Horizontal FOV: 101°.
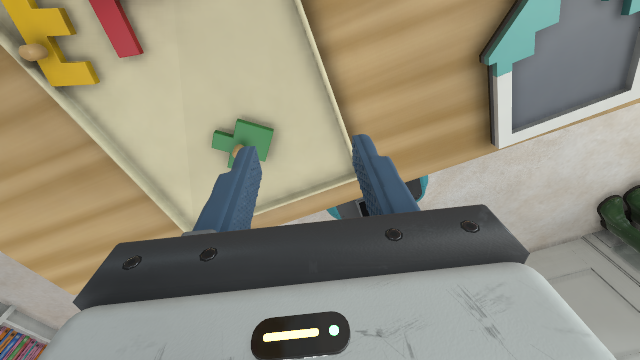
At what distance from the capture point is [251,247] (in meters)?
0.07

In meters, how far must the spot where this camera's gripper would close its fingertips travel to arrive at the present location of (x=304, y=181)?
0.20

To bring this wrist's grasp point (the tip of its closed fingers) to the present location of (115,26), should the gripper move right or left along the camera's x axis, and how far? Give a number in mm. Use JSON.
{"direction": "left", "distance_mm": 179}

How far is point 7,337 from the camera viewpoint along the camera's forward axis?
1.64 m

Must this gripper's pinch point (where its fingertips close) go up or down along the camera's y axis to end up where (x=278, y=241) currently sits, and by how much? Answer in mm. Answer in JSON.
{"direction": "down", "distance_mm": 33}

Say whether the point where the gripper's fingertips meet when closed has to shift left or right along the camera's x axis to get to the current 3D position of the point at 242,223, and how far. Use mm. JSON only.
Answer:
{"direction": "left", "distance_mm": 25}

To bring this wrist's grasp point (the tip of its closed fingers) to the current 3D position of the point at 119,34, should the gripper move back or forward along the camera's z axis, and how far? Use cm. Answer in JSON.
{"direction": "forward", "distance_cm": 8.3}

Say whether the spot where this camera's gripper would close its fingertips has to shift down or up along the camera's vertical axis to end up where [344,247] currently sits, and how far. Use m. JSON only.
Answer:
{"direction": "down", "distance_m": 0.033}

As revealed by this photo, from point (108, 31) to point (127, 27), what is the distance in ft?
0.06

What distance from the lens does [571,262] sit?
161.2 centimetres

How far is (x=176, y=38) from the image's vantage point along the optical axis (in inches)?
10.17

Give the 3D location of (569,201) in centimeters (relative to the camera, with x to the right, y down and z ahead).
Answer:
(143.2, 12.3, 151.6)

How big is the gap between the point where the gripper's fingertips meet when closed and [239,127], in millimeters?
170

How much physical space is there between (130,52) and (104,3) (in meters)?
0.04

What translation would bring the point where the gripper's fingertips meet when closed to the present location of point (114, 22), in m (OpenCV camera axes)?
(-0.178, -0.128, 0.077)

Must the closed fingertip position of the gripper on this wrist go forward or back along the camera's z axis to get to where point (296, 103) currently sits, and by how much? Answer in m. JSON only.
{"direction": "forward", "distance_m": 0.139}

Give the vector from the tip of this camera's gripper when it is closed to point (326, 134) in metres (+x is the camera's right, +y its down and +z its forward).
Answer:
(0.017, -0.041, 0.163)

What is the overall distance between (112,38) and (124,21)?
21mm

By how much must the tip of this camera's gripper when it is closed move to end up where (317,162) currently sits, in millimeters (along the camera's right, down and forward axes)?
(5, -7, 185)

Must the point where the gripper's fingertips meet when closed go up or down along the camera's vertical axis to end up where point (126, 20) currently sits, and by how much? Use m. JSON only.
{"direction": "up", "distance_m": 0.132}
